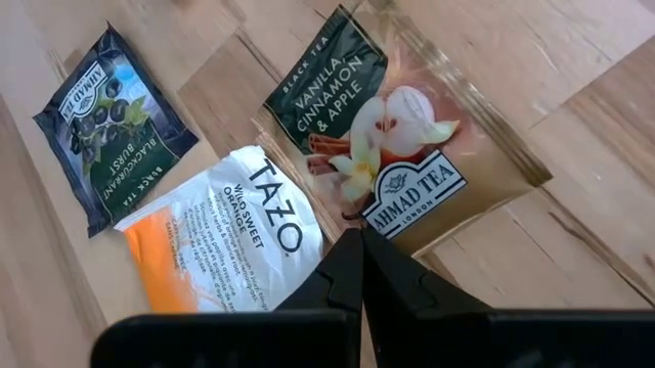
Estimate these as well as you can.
- the brand label at (x=415, y=187) span across: 0.7 inches
- distance the green label at (x=333, y=81) to the brand label at (x=415, y=187): 1.9 inches
- the brand label at (x=415, y=187) overall length: 1.3 inches
- max dimension of the green label at (x=333, y=81): 1.7 inches
